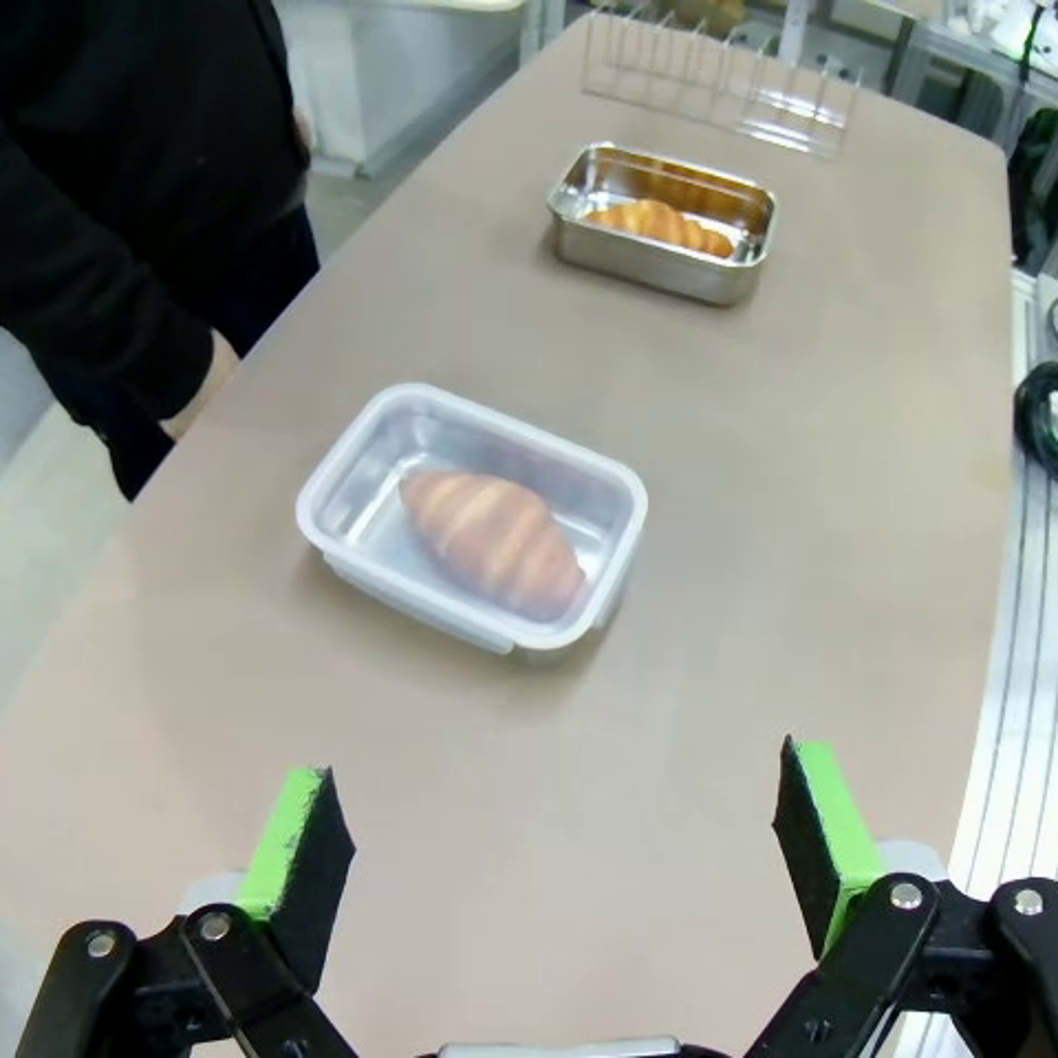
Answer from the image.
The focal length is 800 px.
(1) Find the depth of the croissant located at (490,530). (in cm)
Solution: 47.3 cm
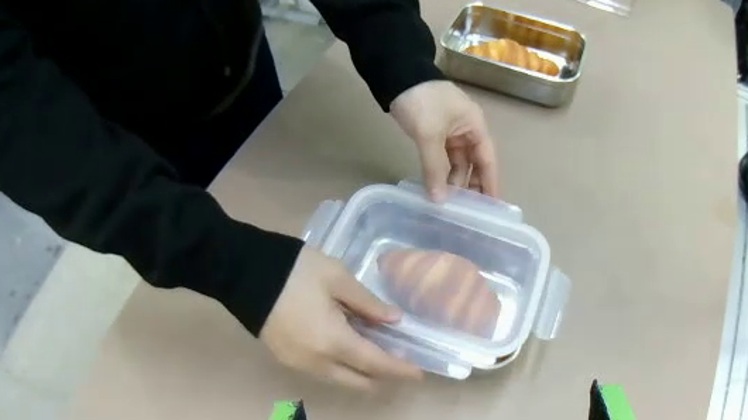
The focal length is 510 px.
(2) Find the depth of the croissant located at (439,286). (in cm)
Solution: 43.5 cm
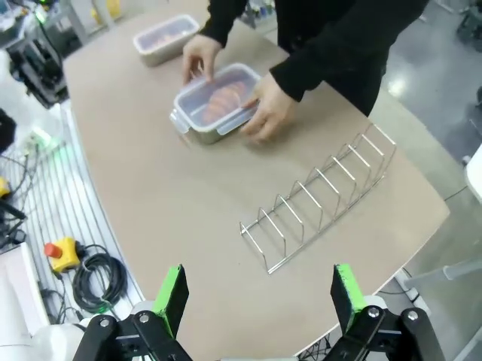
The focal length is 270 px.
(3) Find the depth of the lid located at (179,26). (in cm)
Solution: 75.5 cm
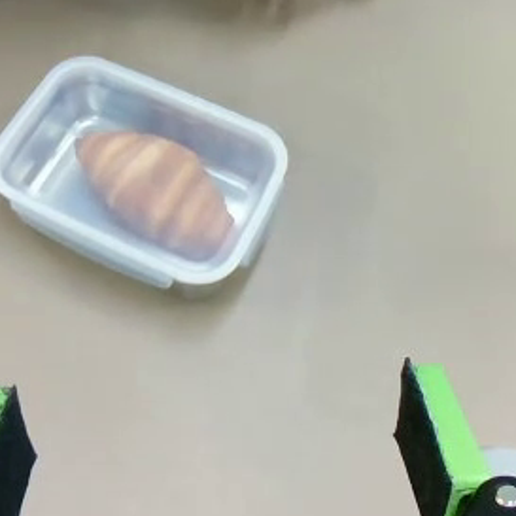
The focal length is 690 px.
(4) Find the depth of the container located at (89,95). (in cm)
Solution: 53.5 cm
